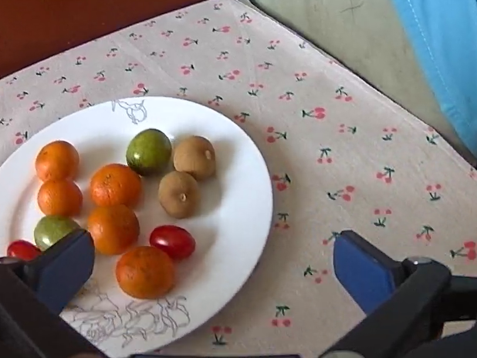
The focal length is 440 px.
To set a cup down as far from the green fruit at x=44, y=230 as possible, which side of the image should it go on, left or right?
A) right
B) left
A) right
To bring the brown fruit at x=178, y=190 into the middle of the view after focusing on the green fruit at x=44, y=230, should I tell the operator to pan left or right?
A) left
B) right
B) right
